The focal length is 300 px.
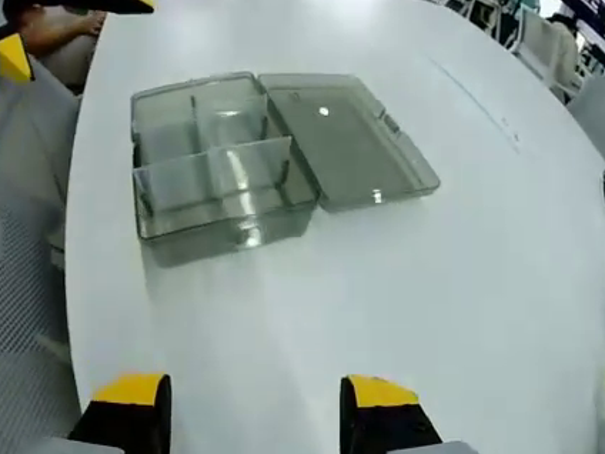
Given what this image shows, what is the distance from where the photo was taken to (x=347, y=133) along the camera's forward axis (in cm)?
25.9

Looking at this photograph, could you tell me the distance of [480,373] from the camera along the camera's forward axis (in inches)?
7.57

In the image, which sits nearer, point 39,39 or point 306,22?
point 306,22

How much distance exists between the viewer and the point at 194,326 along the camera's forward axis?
0.180m

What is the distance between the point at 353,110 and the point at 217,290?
209 mm

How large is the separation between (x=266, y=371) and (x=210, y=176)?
0.461 ft

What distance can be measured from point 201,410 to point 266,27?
52.4cm

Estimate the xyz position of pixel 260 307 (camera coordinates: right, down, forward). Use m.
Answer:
(-0.027, 0.054, 0.195)

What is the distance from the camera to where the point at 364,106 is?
0.288 m

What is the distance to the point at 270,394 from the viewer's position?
0.167m

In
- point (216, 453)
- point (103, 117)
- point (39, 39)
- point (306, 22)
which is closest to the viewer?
point (216, 453)

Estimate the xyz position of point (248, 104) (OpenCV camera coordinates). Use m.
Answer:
(-0.041, -0.100, 0.228)

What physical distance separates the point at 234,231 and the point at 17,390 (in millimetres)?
183

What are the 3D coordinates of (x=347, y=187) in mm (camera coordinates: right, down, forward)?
(33, -28, 216)

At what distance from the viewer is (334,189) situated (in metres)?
0.212

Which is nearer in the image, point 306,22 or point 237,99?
point 237,99

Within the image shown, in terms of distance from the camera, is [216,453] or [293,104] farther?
[293,104]

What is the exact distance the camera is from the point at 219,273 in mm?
202

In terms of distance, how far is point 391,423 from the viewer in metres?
0.070

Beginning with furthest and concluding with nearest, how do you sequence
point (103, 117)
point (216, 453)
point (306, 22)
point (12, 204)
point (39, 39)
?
point (39, 39), point (306, 22), point (103, 117), point (12, 204), point (216, 453)

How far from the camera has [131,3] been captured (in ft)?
0.519

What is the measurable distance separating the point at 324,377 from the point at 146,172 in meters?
0.178

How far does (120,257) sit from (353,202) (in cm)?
17.4
